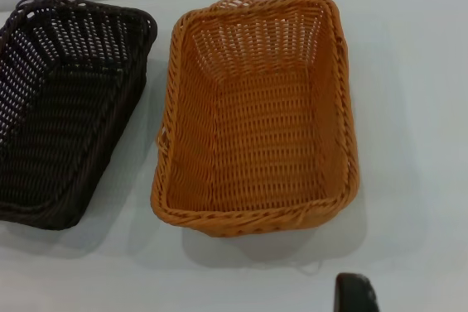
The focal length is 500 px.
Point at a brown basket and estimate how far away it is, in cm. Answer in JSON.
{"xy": [258, 127], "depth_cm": 58.7}
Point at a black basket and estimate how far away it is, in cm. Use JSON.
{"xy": [67, 109], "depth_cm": 65.2}
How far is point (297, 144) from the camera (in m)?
0.56
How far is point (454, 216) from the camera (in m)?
0.50
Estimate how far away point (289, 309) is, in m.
0.48
